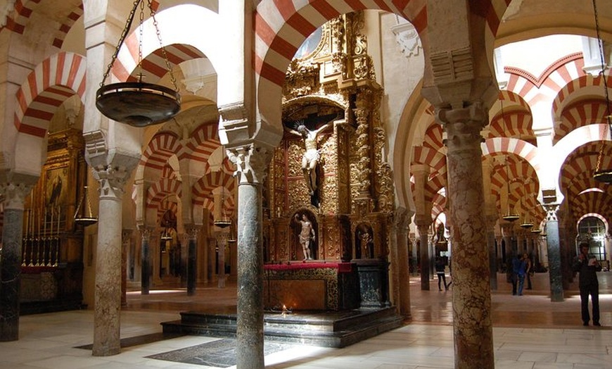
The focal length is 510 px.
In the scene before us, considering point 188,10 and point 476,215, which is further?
point 188,10

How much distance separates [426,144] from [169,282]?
12956mm

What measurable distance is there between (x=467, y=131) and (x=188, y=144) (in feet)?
34.0

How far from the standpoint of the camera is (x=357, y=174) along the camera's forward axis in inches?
316

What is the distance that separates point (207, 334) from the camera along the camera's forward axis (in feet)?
22.2

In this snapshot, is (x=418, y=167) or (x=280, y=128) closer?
(x=280, y=128)

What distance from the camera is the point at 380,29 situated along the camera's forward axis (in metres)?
8.30

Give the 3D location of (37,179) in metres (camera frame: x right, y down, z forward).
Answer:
(-3.72, -0.06, 7.04)

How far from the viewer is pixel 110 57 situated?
5988mm

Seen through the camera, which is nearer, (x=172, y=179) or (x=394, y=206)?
(x=394, y=206)

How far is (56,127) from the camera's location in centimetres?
1136

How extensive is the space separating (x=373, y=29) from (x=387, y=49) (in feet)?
1.33

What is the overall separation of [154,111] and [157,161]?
8804 mm

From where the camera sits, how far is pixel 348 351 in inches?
214

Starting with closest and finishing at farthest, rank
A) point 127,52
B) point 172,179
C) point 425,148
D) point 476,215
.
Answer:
point 476,215 → point 127,52 → point 425,148 → point 172,179

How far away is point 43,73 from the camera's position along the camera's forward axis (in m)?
6.73

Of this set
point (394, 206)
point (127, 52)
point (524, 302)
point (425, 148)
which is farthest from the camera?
point (425, 148)

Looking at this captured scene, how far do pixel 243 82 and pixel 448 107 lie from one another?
2.08m

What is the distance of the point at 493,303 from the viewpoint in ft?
33.2

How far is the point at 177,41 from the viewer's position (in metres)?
5.51

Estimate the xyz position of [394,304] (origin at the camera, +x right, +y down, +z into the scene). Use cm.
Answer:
(134, 183, 774)

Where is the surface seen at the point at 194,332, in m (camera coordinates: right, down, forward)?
(-1.50, 1.99, 6.85)

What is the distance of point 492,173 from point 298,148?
8.16 metres
